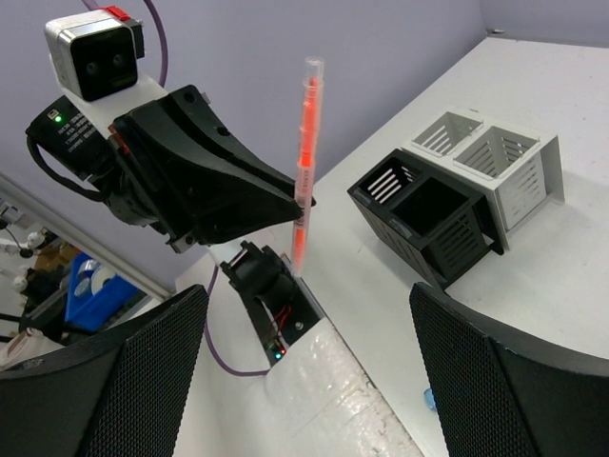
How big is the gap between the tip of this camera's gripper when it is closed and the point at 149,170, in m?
0.145

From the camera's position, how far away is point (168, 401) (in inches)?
4.23

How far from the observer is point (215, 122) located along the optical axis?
25.3cm

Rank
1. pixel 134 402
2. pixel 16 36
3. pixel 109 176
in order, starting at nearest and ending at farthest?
pixel 134 402 < pixel 109 176 < pixel 16 36

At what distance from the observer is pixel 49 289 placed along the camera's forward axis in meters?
1.378

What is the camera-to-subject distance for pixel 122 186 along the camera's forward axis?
0.953 ft

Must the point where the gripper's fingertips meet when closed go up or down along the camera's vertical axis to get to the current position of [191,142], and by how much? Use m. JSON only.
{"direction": "up", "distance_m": 0.075}

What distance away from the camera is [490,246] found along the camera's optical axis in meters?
0.548

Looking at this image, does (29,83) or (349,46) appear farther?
(349,46)

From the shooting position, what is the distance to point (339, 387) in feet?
1.770

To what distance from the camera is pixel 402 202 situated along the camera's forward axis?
1.720ft

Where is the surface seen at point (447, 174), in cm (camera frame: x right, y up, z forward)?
(19.0, 8.3, 52.3)

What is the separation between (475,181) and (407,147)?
0.144m

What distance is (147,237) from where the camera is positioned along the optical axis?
844 millimetres

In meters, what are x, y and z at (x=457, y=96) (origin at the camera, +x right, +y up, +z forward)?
(0.318, 0.301, 0.814)

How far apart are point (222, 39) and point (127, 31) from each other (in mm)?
556

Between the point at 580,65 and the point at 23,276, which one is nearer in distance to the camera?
the point at 580,65

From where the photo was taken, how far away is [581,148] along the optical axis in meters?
0.576

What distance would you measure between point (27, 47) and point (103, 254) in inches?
15.48

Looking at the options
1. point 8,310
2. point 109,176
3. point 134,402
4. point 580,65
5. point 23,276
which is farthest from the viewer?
point 8,310

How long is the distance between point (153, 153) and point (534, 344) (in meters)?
0.224

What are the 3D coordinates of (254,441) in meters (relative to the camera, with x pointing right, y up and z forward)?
(-0.086, -0.310, 0.557)

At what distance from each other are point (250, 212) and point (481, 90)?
0.737m

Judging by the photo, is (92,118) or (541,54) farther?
(541,54)

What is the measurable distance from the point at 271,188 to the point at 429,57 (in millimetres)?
866

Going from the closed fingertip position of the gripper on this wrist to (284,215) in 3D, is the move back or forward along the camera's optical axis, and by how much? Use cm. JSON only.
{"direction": "forward", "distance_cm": 7.5}

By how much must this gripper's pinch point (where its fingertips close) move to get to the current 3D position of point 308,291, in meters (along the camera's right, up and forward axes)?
(-0.005, -0.088, 0.541)
